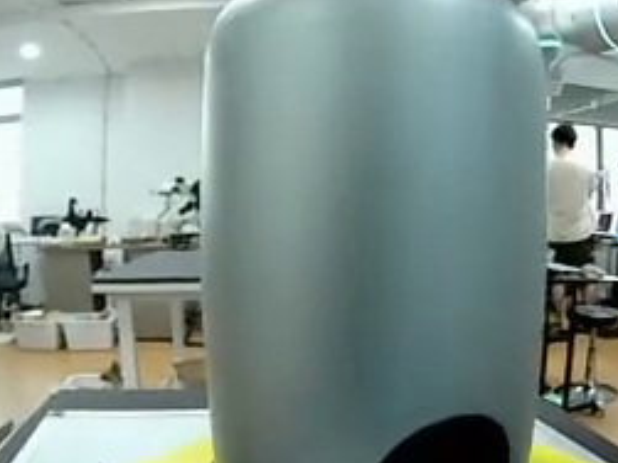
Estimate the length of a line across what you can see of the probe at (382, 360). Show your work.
Physical size ≈ 5.2 cm
Opposite edges: (210, 360), (537, 360)
Size in pixels = 537 - 210 = 327 px
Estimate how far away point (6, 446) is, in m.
0.44
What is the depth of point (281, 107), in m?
0.07
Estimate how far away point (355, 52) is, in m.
0.07
